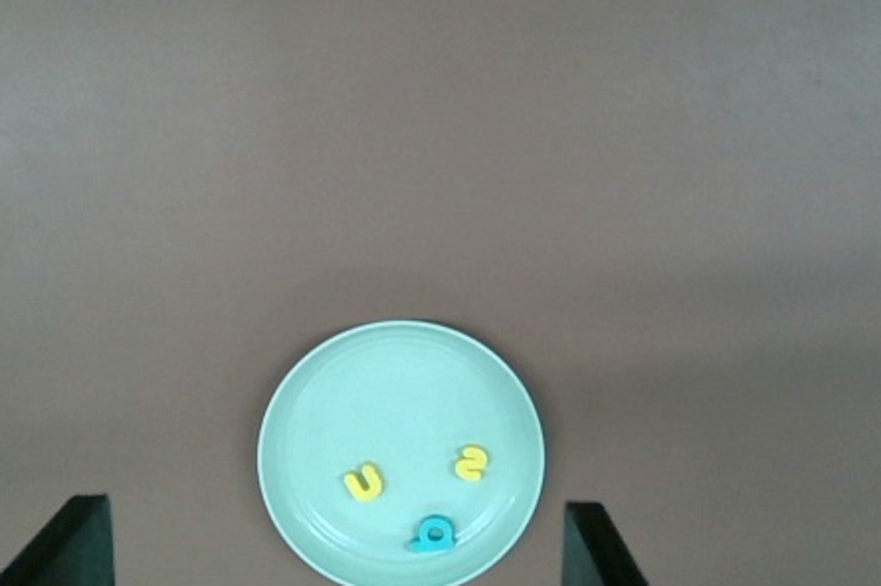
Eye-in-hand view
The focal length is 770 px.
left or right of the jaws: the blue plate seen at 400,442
right
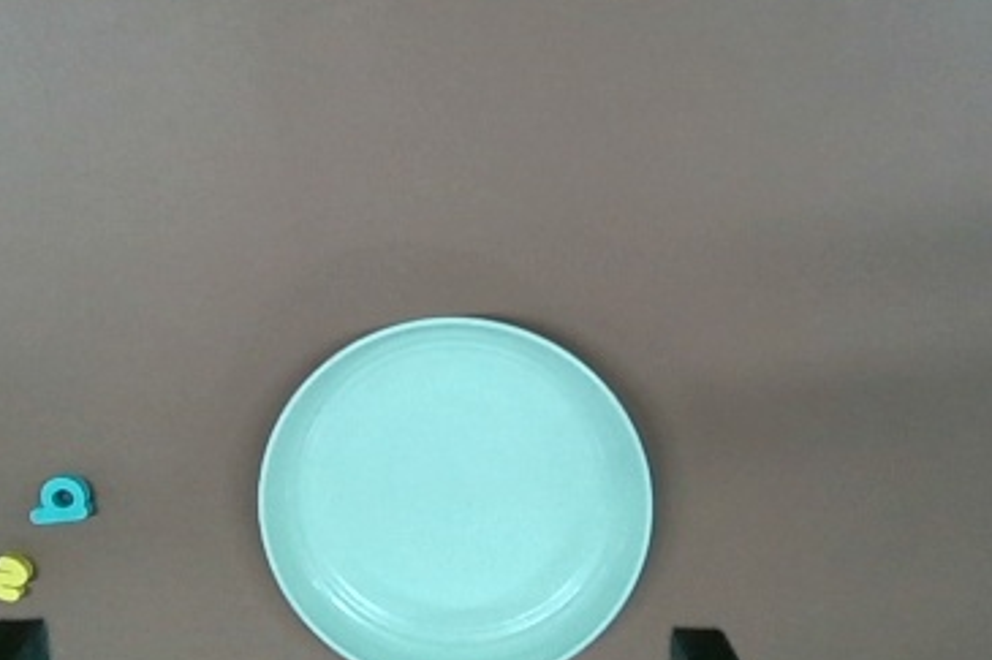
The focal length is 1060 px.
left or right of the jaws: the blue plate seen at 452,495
right
